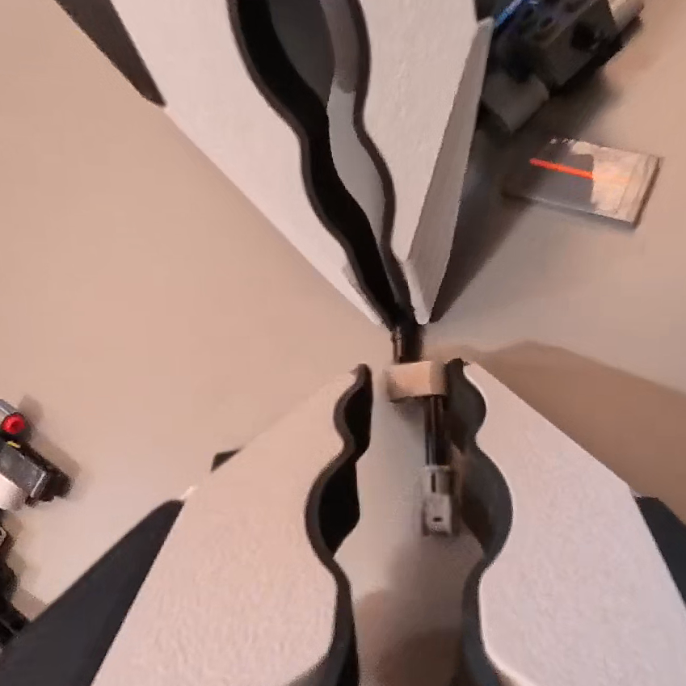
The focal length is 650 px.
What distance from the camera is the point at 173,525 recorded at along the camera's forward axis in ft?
0.29

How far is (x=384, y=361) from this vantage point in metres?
0.16

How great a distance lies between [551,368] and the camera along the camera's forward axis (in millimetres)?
144

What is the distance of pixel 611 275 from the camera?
0.14 meters

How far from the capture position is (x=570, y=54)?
146 millimetres

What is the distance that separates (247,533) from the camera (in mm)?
87

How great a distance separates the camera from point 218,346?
0.18m

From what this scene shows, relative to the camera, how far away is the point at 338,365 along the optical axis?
16.6cm
